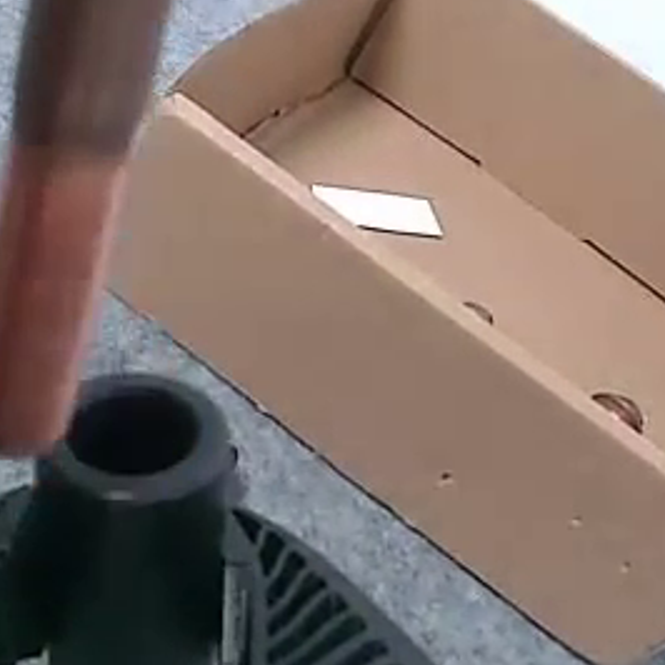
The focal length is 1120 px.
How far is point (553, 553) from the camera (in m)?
0.294
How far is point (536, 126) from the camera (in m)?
0.432
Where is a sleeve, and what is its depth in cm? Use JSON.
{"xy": [128, 521], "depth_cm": 10.5}
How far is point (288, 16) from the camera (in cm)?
35.5
